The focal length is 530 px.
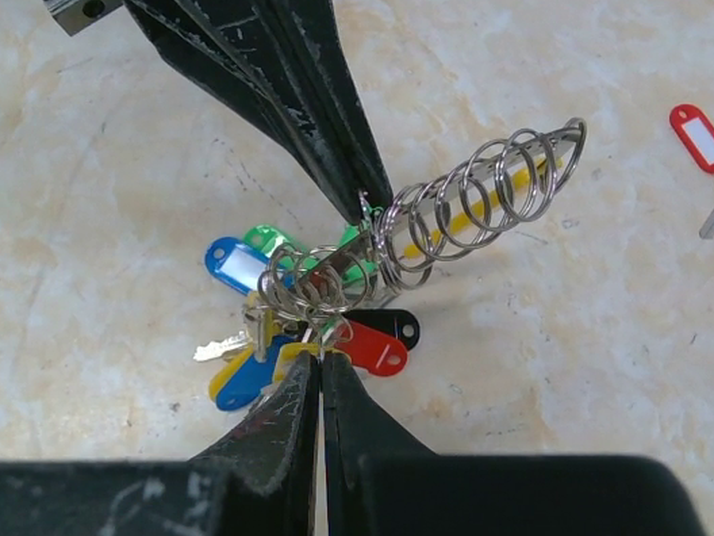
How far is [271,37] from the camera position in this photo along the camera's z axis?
0.107 m

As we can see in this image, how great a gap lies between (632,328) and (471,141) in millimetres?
135

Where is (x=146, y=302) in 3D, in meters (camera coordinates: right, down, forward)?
(-0.102, 0.017, 0.253)

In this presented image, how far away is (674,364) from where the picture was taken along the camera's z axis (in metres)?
0.285

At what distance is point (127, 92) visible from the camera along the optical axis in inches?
11.20

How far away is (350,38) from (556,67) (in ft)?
0.418

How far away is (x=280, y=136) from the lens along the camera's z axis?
0.464 feet

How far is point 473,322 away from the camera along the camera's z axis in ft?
0.903

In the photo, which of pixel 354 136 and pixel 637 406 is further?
pixel 637 406

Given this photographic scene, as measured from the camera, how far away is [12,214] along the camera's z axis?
256mm

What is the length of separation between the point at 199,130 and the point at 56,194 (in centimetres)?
7.9

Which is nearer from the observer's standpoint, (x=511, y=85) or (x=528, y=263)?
(x=528, y=263)

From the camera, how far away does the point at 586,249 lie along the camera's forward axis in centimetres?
29.8

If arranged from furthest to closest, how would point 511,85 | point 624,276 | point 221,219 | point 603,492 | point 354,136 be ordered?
point 511,85 → point 624,276 → point 221,219 → point 354,136 → point 603,492

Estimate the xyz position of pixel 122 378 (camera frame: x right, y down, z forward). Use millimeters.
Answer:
(-110, 52, 241)

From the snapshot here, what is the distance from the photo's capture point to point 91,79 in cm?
28.4

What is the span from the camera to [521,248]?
0.958 feet

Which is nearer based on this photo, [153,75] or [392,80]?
[153,75]

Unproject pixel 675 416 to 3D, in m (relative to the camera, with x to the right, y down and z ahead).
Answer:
(0.167, 0.078, 0.277)

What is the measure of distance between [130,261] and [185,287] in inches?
1.20

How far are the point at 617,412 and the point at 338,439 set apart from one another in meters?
0.237

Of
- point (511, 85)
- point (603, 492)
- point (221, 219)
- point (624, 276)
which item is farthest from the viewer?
point (511, 85)

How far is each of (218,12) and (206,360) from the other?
180mm
